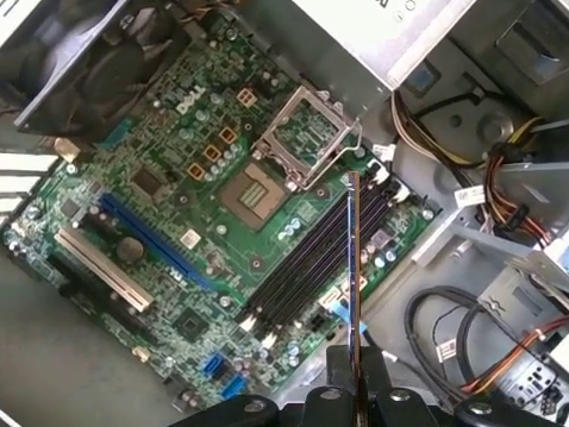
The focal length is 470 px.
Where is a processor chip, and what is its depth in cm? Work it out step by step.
Pixel: (251, 195)
Edges: (233, 177), (273, 213)
Size in pixels = sqrt((273 - 233)^2 + (213 - 177)^2) = 54 px
Real size: about 4.1 cm
Distance from the camera = focal length * real size / size in pixels = 470 * 4.1 / 54 = 35.7 cm
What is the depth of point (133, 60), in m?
0.264
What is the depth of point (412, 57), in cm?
21.8
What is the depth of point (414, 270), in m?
0.386
